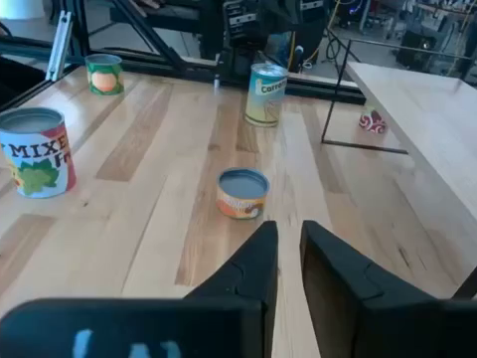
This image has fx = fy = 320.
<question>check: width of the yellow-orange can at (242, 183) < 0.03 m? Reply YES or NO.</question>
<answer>NO</answer>
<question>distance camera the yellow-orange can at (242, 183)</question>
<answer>It's 39.5 cm away.</answer>
